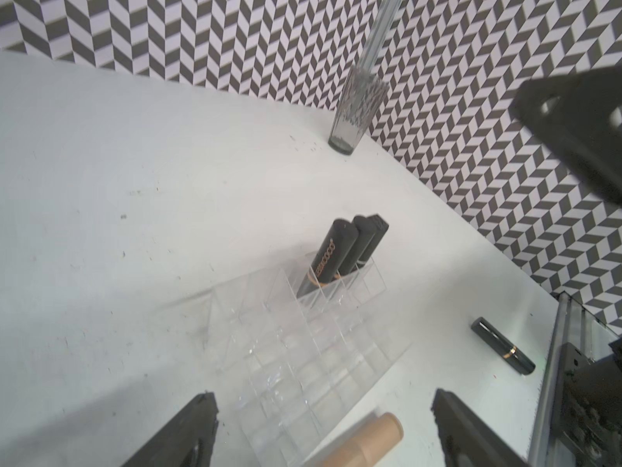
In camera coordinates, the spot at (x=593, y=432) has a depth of 0.267 metres.
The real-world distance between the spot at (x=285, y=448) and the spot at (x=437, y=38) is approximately 0.797 metres.
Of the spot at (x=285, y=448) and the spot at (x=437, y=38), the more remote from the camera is the spot at (x=437, y=38).
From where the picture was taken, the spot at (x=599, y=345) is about 0.435 metres away.
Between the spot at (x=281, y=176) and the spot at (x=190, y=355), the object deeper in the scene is the spot at (x=281, y=176).
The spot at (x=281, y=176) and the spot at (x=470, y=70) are 0.507 metres apart.
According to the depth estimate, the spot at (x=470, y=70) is 0.600 metres from the camera.
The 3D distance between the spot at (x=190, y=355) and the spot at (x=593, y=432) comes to 0.421 metres.
